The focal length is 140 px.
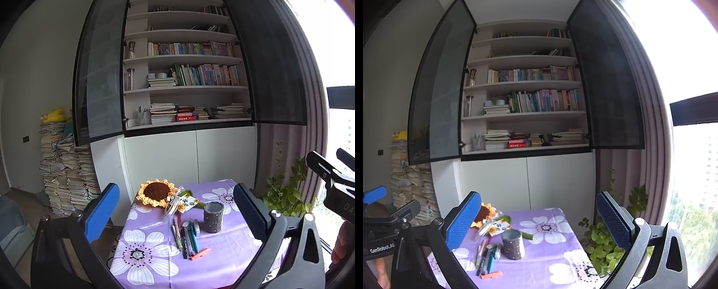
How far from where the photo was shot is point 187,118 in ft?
3.128

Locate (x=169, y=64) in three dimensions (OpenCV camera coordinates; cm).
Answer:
(-7.5, -68.4, 101.3)

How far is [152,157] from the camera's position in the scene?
0.950 meters

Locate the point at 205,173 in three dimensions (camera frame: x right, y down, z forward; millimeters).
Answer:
(207, 213, 1012)

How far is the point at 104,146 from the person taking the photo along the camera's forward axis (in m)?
0.839

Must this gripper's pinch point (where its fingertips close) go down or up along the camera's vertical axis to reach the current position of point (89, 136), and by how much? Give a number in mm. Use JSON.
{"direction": "up", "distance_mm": 71}

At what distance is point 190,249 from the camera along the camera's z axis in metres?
0.328

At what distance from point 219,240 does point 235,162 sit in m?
0.771

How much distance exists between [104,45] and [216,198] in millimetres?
1051

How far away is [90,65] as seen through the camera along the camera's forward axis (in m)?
0.456

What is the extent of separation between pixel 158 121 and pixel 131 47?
2.180 feet

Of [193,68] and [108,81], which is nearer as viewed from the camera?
[108,81]

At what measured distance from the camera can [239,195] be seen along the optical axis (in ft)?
0.318

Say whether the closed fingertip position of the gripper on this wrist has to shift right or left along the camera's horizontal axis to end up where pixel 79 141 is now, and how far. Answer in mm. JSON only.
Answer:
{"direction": "left", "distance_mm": 371}

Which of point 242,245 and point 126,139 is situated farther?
point 126,139

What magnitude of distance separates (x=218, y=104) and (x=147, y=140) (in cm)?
77.5

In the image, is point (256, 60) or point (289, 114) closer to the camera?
point (289, 114)

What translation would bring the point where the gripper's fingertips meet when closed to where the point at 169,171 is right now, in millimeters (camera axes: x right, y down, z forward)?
(-66, 158, 850)

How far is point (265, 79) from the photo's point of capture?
777mm

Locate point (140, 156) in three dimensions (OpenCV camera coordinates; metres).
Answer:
(-0.266, 0.082, 0.942)

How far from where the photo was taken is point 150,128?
0.937 meters

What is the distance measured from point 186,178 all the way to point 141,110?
1.952 ft

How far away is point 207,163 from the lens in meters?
1.002

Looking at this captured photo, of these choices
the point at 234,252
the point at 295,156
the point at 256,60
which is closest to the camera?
the point at 234,252

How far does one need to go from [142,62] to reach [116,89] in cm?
31.8

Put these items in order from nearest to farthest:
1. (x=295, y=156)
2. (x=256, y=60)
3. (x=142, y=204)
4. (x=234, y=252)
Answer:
(x=234, y=252)
(x=142, y=204)
(x=295, y=156)
(x=256, y=60)

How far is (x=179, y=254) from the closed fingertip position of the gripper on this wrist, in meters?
0.346
